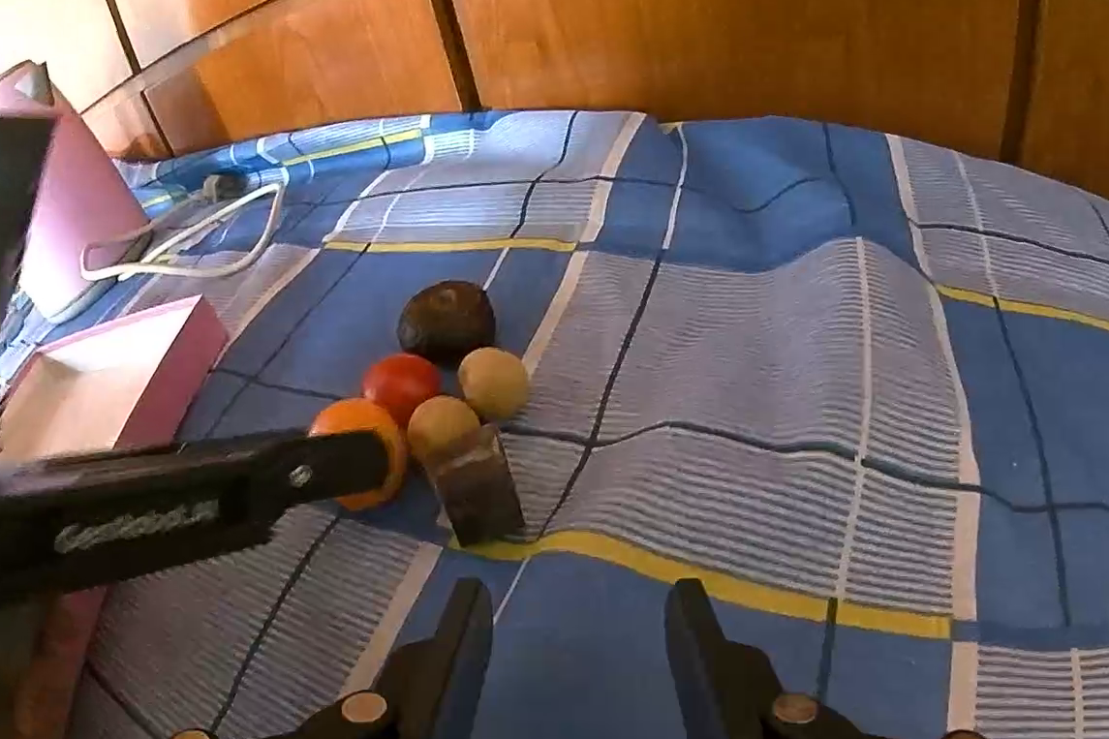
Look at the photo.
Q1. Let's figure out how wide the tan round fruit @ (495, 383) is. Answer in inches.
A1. 0.9 inches

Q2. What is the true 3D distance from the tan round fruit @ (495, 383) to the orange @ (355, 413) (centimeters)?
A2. 5.0 centimeters

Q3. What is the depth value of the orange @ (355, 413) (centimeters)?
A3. 19.2 centimeters

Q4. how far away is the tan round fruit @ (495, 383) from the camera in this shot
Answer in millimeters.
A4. 207 millimeters

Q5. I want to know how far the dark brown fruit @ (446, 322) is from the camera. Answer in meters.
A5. 0.234 meters

